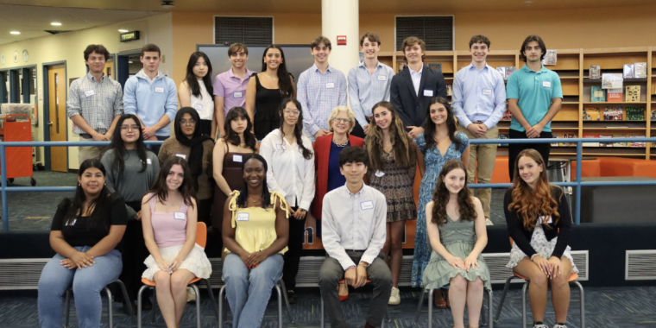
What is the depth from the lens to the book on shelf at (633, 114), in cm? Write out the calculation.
Edges: (625, 113), (644, 113)
Actual size across the view ≈ 28.5 cm
Size in pixels = 644 − 625 = 19 px
Focal length ≈ 530 px
Distance = focal length × actual size ÷ size in pixels = 530 × 28.5 ÷ 19 = 795.0 cm
